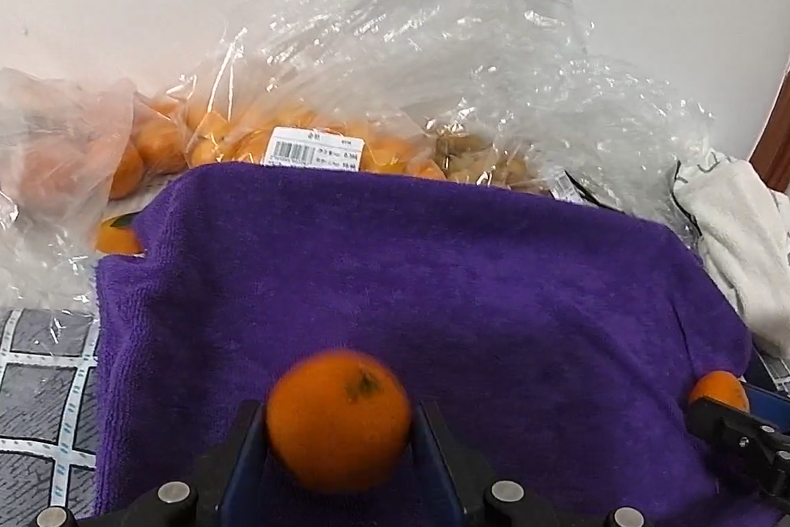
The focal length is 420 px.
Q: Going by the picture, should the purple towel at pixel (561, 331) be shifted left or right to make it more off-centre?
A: right
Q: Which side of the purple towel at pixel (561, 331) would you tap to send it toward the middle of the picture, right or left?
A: right
